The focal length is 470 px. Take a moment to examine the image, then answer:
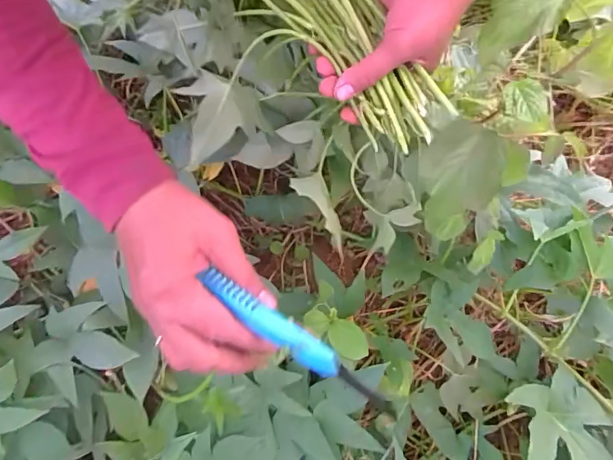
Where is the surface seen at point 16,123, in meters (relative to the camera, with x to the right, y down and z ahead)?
(-0.193, -0.070, 0.309)

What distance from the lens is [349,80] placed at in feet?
1.23

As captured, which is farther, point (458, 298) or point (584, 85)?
point (458, 298)

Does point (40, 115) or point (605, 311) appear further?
point (605, 311)

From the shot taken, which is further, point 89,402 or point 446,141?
point 89,402

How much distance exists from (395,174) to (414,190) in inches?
1.04

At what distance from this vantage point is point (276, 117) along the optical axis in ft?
1.76

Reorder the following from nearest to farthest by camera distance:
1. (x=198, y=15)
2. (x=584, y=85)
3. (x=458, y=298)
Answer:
(x=584, y=85) < (x=198, y=15) < (x=458, y=298)

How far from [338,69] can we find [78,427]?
0.49m

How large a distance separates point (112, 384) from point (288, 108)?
362 mm

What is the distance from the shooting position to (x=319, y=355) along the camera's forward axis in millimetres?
283

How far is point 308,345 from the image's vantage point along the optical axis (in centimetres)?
28.4

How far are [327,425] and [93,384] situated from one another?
28.5cm

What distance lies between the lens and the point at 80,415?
0.55m

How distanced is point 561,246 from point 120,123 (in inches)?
17.58

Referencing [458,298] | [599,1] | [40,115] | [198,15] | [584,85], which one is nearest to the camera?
[40,115]

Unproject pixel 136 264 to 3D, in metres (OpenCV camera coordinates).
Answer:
(-0.109, 0.022, 0.299)

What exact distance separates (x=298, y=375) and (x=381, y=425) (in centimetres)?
14.6

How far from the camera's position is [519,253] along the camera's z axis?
0.53 m

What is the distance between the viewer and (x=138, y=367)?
506 mm

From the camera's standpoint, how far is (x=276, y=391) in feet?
1.68

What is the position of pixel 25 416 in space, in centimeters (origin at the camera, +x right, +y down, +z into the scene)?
(-29.1, 19.4, 48.3)

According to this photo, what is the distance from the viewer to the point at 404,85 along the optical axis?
1.247 feet
